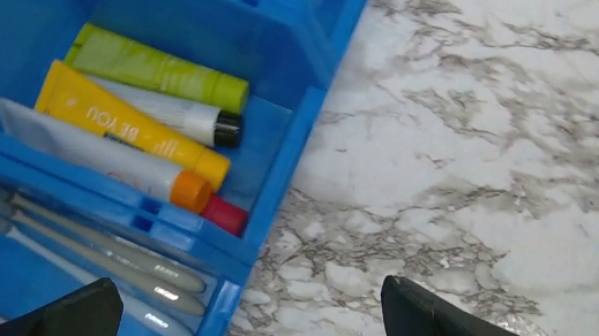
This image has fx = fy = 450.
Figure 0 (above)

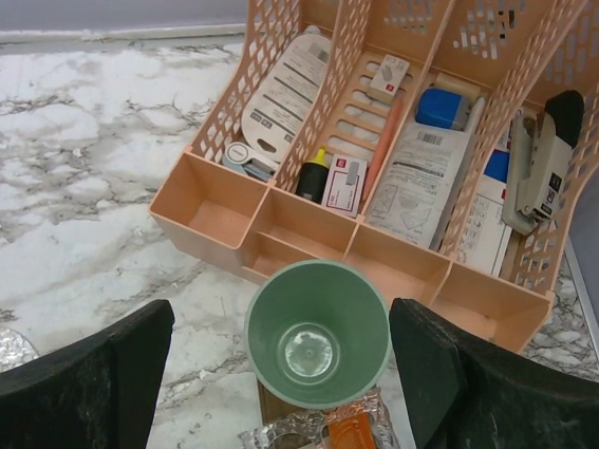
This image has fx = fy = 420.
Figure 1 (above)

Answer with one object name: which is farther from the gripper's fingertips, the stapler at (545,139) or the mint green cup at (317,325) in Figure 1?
stapler

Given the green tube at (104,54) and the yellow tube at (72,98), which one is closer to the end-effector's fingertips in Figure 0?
yellow tube

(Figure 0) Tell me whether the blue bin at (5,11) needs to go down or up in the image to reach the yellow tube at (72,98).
down

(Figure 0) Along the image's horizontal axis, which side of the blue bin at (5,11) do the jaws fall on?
right

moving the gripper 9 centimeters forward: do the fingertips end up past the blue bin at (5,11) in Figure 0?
No

